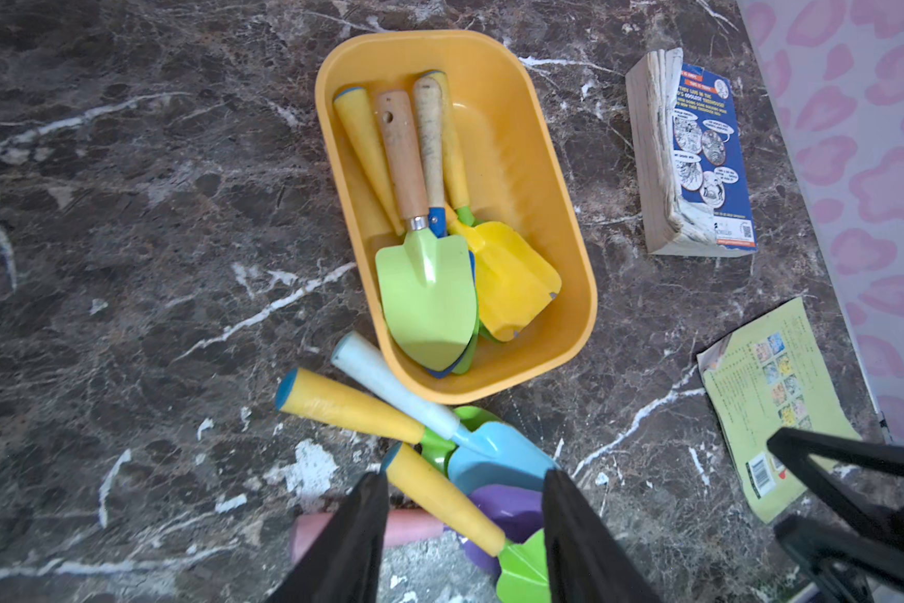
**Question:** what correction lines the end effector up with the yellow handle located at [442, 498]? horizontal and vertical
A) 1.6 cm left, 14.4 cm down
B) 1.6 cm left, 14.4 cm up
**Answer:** A) 1.6 cm left, 14.4 cm down

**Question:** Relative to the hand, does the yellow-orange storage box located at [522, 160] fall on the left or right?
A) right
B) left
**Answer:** A) right

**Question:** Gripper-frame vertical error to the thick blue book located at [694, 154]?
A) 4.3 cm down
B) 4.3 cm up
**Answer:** B) 4.3 cm up

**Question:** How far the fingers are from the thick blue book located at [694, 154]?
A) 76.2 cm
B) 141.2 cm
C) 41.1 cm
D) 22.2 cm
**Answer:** C) 41.1 cm

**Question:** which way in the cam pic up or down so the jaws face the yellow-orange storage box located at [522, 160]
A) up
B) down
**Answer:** A) up

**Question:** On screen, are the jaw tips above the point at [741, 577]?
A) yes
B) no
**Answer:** A) yes

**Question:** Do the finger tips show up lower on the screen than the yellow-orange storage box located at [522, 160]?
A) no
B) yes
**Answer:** B) yes

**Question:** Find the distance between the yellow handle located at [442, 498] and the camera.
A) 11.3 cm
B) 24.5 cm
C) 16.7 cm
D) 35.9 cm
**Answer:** B) 24.5 cm

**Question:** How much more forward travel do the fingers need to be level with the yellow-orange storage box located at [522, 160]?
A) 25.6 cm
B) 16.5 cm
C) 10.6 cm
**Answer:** A) 25.6 cm

